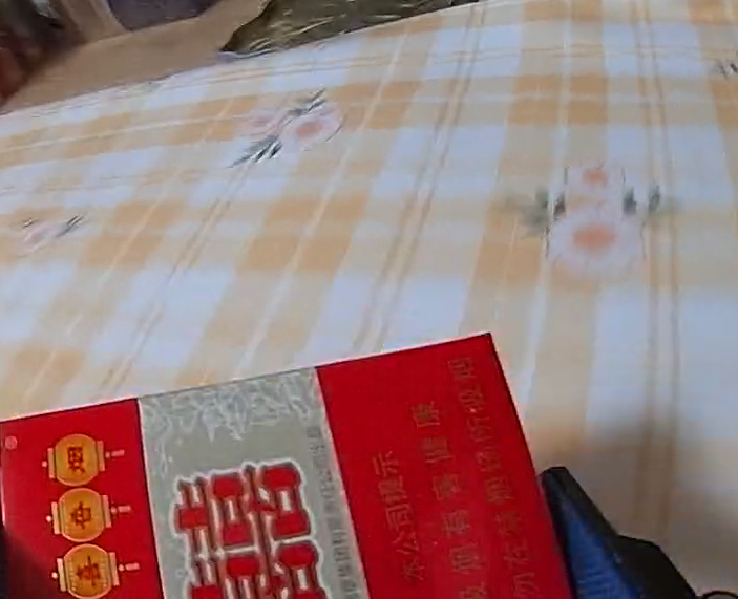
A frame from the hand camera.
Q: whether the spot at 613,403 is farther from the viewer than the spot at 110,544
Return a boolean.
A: true
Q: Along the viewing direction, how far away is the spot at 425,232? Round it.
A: In camera coordinates, the spot at 425,232 has a depth of 27 cm.
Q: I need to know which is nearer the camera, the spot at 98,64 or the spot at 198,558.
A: Between the spot at 198,558 and the spot at 98,64, the nearer to the camera turns out to be the spot at 198,558.
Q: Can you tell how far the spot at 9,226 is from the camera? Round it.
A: The scene depth at the spot at 9,226 is 38 cm.
